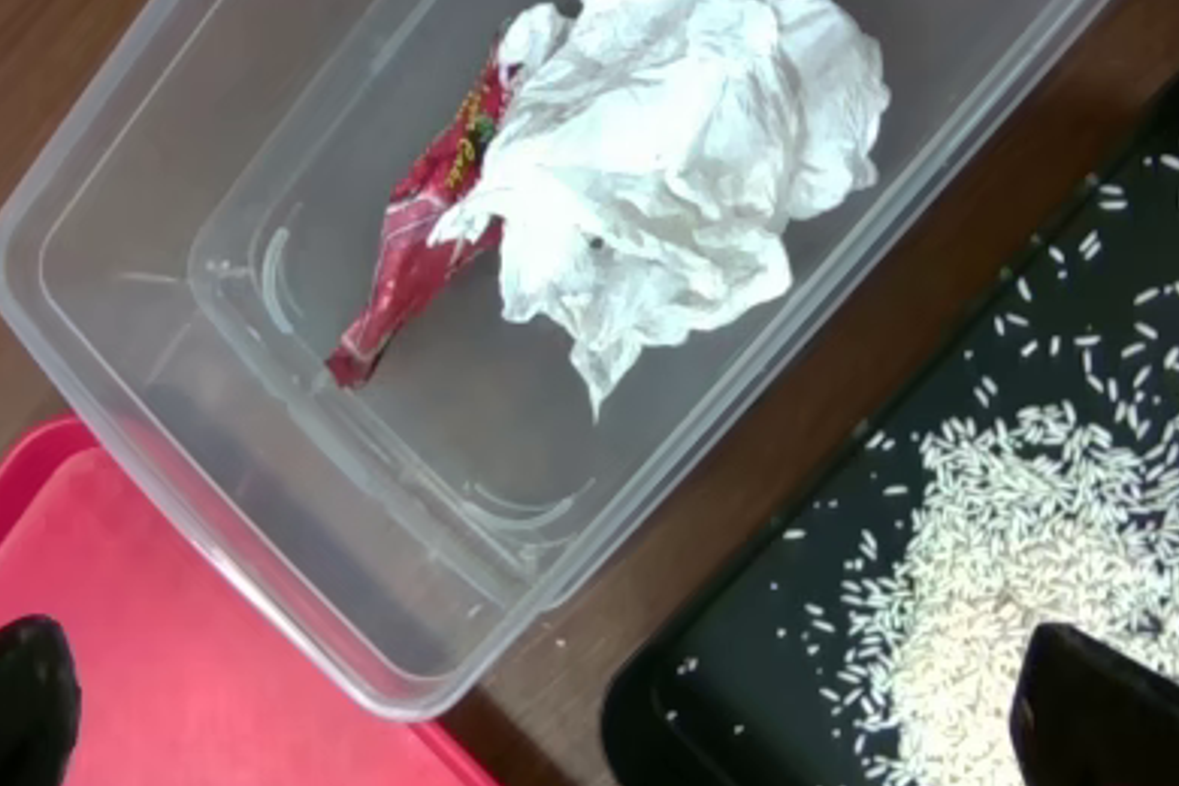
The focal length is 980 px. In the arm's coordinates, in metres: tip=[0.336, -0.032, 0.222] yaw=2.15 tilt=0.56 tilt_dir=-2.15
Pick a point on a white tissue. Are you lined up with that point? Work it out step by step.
White tissue: at (684, 140)
Going straight down, the gripper lands at: (722, 473)
Offset right in the image ≈ -0.008 m
Offset up in the image ≈ 0.101 m
Image right, in the arm's axes = (cos(yaw), sin(yaw)) = (cos(2.15), sin(2.15)) = (-0.547, 0.837)
Image up, in the arm's axes = (-sin(yaw), cos(yaw)) = (-0.837, -0.547)
Move = offset right × image right + offset up × image up = -0.008 × (-0.547, 0.837) + 0.101 × (-0.837, -0.547) = (-0.080, -0.062) m
Goal = tip + move = (0.336, -0.032) + (-0.080, -0.062) = (0.256, -0.094) m
Distance to move = √((-0.080)² + (-0.062)²) = 0.101 m
Lined up (within 0.02 m)? 0.101 ≥ 0.02, so no
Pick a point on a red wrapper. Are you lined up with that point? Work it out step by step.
Red wrapper: at (421, 264)
Going straight down, the gripper lands at: (722, 473)
Offset right in the image ≈ -0.097 m
Offset up in the image ≈ 0.068 m
Image right, in the arm's axes = (cos(yaw), sin(yaw)) = (cos(2.15), sin(2.15)) = (-0.547, 0.837)
Image up, in the arm's axes = (-sin(yaw), cos(yaw)) = (-0.837, -0.547)
Move = offset right × image right + offset up × image up = -0.097 × (-0.547, 0.837) + 0.068 × (-0.837, -0.547) = (-0.004, -0.118) m
Goal = tip + move = (0.336, -0.032) + (-0.004, -0.118) = (0.332, -0.150) m
Distance to move = √((-0.004)² + (-0.118)²) = 0.118 m
Lined up (within 0.02 m)? 0.118 ≥ 0.02, so no
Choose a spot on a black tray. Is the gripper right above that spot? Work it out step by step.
Black tray: at (730, 760)
Going straight down, the gripper lands at: (722, 473)
Offset right in the image ≈ 0.002 m
Offset up in the image ≈ -0.091 m
Image right, in the arm's axes = (cos(yaw), sin(yaw)) = (cos(2.15), sin(2.15)) = (-0.547, 0.837)
Image up, in the arm's axes = (-sin(yaw), cos(yaw)) = (-0.837, -0.547)
Move = offset right × image right + offset up × image up = 0.002 × (-0.547, 0.837) + (-0.091) × (-0.837, -0.547) = (0.075, 0.051) m
Goal = tip + move = (0.336, -0.032) + (0.075, 0.051) = (0.411, 0.019) m
Distance to move = √(0.075² + 0.051²) = 0.091 m
Lined up (within 0.02 m)? 0.091 ≥ 0.02, so no
